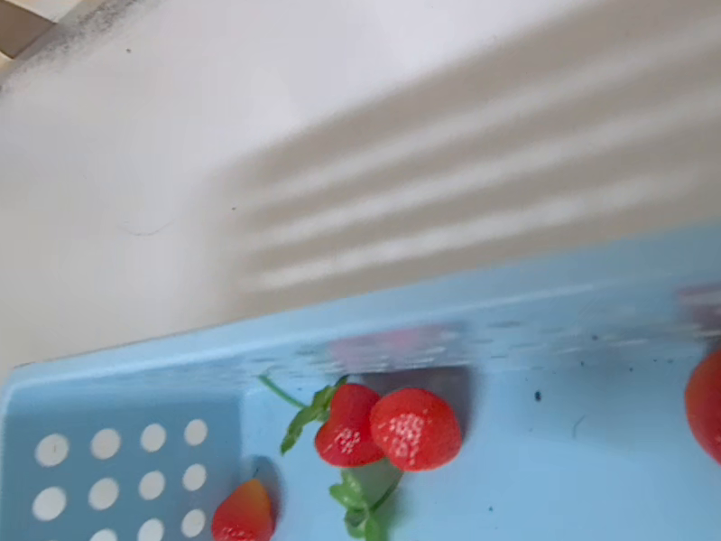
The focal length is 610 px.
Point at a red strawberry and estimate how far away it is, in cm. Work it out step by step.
Position in the image: (413, 422)
Endpoints: (377, 446), (454, 413)
Apparent size = sqrt((454 - 377)**2 + (446 - 413)**2) = 84 px
Real size ~ 2.3 cm
Depth = focal length * real size / apparent size = 610 * 2.3 / 84 = 16.7 cm
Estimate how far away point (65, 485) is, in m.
0.183
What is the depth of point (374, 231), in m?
0.202
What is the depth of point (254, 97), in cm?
25.5
